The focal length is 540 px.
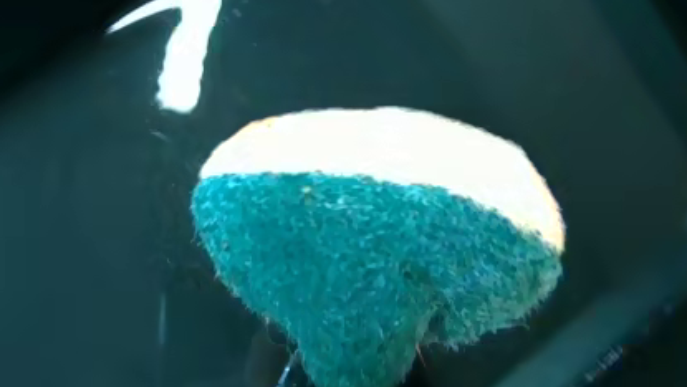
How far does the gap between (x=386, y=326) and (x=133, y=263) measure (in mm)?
108

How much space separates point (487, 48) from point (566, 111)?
0.112 ft

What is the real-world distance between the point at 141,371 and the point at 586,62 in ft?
0.56

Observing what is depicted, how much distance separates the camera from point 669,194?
0.587 feet

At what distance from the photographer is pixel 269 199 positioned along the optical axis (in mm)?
68

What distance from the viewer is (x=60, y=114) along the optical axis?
0.15 metres

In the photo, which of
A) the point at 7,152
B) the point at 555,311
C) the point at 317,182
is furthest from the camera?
the point at 555,311

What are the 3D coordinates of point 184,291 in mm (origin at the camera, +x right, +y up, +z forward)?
(-46, -28, 158)

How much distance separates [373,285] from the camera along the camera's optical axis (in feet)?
0.22

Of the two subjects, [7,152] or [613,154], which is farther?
[613,154]

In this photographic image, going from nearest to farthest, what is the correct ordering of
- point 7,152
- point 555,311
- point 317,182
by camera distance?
point 317,182 → point 7,152 → point 555,311

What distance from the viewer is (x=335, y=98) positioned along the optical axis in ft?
0.54

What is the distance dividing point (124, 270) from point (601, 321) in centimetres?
15.0

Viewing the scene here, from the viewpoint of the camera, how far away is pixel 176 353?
0.519 ft

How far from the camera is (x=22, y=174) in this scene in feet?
0.49

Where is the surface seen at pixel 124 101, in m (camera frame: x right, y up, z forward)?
(-0.062, 0.026, 0.154)

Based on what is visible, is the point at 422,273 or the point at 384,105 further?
the point at 384,105

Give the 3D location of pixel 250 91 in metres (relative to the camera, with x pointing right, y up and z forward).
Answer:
(-0.027, 0.030, 0.159)

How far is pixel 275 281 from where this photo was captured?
72 mm

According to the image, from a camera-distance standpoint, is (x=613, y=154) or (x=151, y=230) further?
(x=613, y=154)

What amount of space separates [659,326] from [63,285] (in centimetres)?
18.3

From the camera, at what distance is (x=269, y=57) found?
0.524 feet
